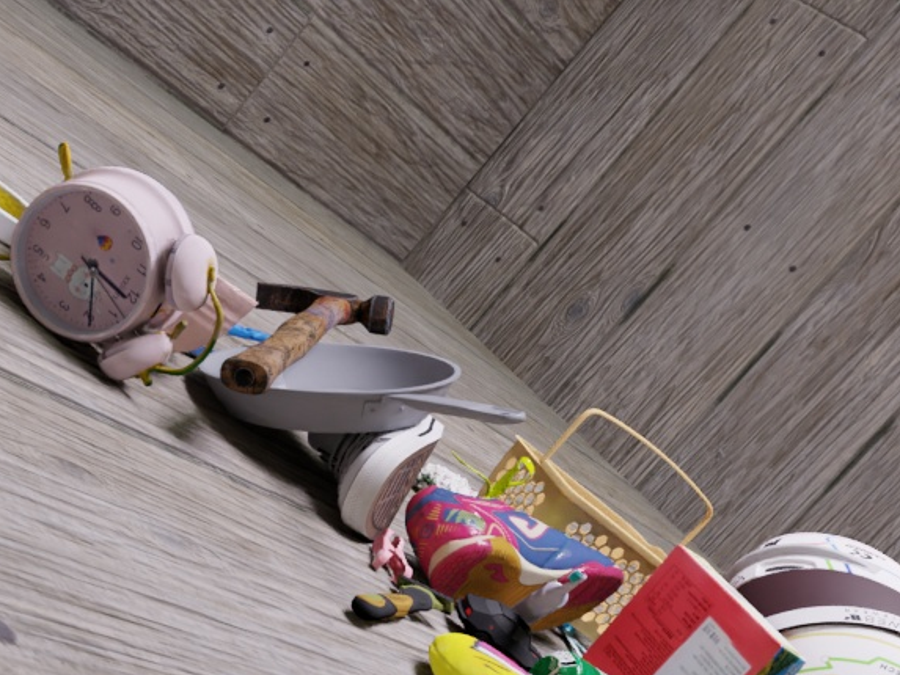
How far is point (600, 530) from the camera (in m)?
1.22
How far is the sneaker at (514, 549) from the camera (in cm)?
115.5
